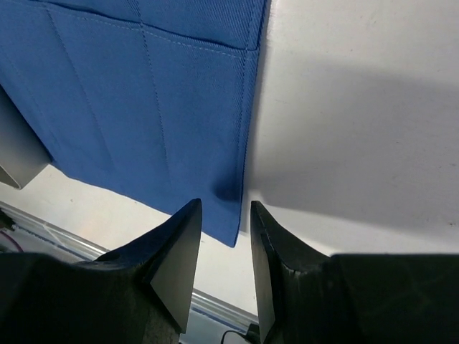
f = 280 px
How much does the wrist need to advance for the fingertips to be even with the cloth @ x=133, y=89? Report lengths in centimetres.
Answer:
2.7
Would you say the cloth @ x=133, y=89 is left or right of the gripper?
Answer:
left
